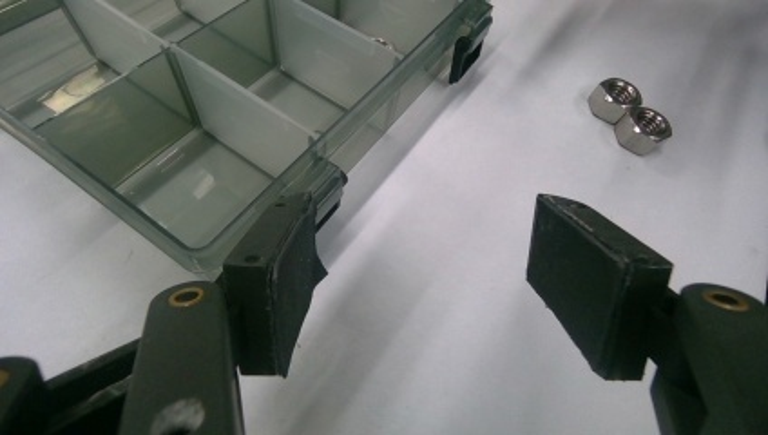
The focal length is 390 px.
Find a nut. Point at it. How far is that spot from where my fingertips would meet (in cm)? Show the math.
Where the fingertips would meet: pixel (419, 224), depth ~ 11.2 cm
Nut: pixel (614, 95), depth ~ 19.6 cm
Ahead = object depth - fingertip depth = 19.6 - 11.2 = 8.4 cm
Right of the fingertips ~ 10.6 cm
Down from the fingertips ~ -6.4 cm
Total distance = sqrt(ahead**2 + right**2 + down**2) = sqrt(8.4**2 + 10.6**2 + (-6.4)**2) = 15.0 cm
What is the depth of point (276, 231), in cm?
7.7
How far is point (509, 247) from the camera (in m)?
0.16
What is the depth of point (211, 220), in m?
0.15
